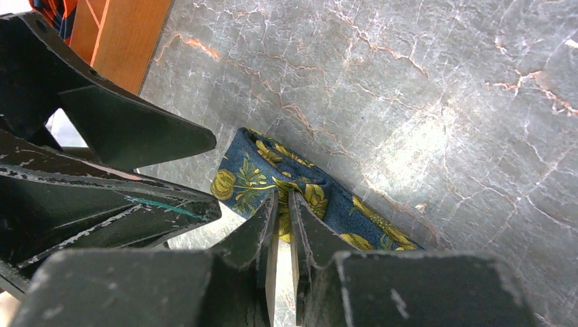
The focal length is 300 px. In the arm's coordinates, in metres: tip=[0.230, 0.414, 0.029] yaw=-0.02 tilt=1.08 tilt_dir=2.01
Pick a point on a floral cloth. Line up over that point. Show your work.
Floral cloth: at (262, 167)
Spot straight below the gripper: (284, 197)
Gap right in the image ≈ -0.007 m
Gap up in the image ≈ 0.015 m
Image right, in the arm's axes = (cos(yaw), sin(yaw)) = (cos(-0.02), sin(-0.02)) = (1.000, -0.020)
Image up, in the arm's axes = (-sin(yaw), cos(yaw)) = (0.020, 1.000)
Move = gap right * image right + gap up * image up = -0.007 * (1.000, -0.020) + 0.015 * (0.020, 1.000) = (-0.007, 0.015) m
New position = tip + move = (0.230, 0.414) + (-0.007, 0.015) = (0.223, 0.429) m
Length of the move = sqrt((-0.007)^2 + 0.015^2) = 0.017 m
Lined up to begin with (within 0.02 m)? 0.017 < 0.02, so yes
